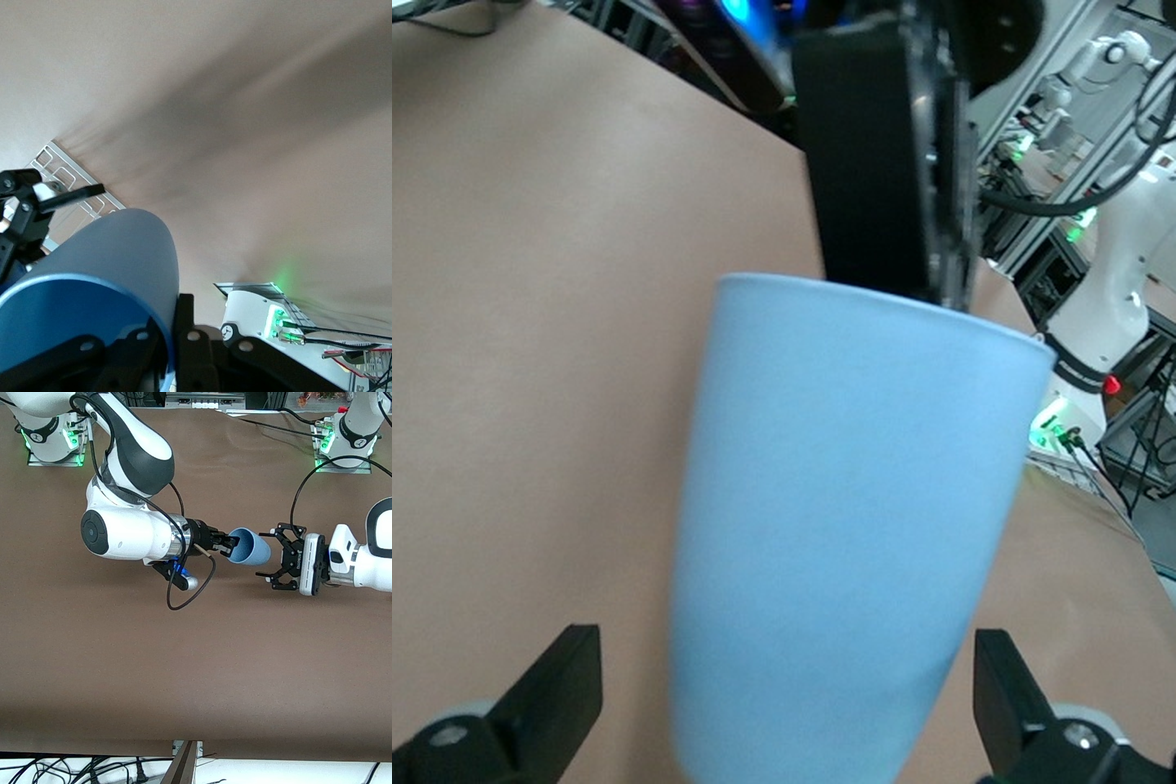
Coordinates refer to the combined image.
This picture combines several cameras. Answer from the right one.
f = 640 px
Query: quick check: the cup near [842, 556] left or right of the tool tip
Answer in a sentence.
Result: From the hand's current position, the cup near [842, 556] is to the right.
